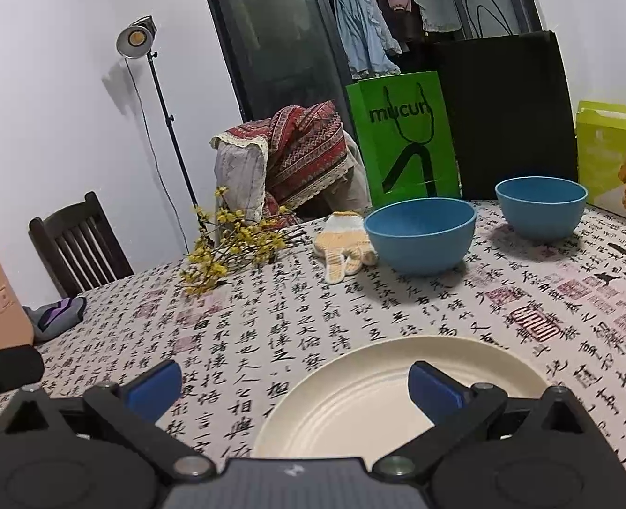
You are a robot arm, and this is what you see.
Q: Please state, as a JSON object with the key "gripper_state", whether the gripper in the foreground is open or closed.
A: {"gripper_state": "open"}
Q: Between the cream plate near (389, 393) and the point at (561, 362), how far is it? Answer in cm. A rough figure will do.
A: 16 cm.
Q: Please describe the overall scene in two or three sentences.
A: A gripper with blue pads faces a table covered by a white cloth printed with dark, calligraphy-like characters. On the table are a cream plate, two blue bowls, a sprig of yellow flowers and a pale glove-like item, with green and black bags behind them. In the background are a dark wooden chair, a lamp on a slender stand, a red patterned textile and some hanging clothes.
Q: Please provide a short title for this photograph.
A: Robot Gripper Before a Patterned Table
